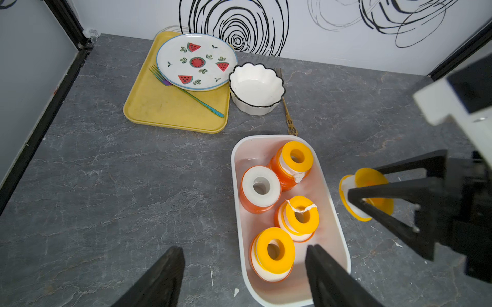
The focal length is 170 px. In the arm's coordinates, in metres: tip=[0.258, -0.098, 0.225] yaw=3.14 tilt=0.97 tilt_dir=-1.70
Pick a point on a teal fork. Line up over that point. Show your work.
Teal fork: at (202, 102)
Going straight down, the gripper lands at: (220, 252)
Error right in the picture ~ -0.062 m
Error up in the picture ~ 0.299 m
Picture right, in the arm's axes = (cos(yaw), sin(yaw)) = (cos(3.14), sin(3.14)) = (-1.000, 0.002)
Picture up, in the arm's axes = (-sin(yaw), cos(yaw)) = (-0.002, -1.000)
Move = error right * picture right + error up * picture up = -0.062 * (-1.000, 0.002) + 0.299 * (-0.002, -1.000) = (0.061, -0.299) m
New position = tip + move = (0.258, -0.098) + (0.061, -0.299) = (0.319, -0.397) m
Distance to move = sqrt(0.061**2 + (-0.299)**2) = 0.305 m
Lined up before the move (within 0.02 m)? 0.305 >= 0.02, so no
